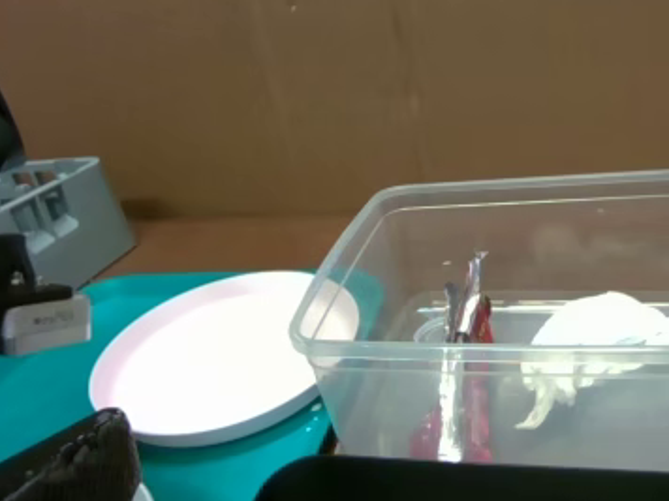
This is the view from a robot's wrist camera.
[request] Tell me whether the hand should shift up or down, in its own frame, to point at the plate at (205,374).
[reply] Move the gripper down.
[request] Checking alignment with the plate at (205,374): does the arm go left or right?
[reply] Left.
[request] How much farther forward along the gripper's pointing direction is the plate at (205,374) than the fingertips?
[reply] 26.4 centimetres from the fingertips.
